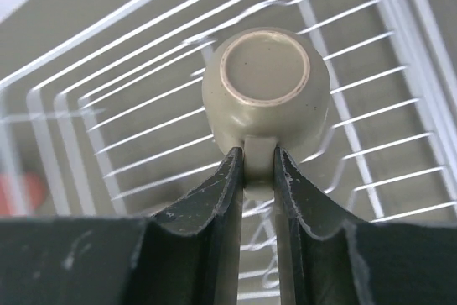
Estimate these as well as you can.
The physical width of the beige-olive handled mug comes out to 0.061 metres.
Of the two, the dish rack and the beige-olive handled mug, the one nearest the camera is the beige-olive handled mug.
The distance from the dish rack at (111, 115) to the beige-olive handled mug at (265, 77) is 0.348 metres.
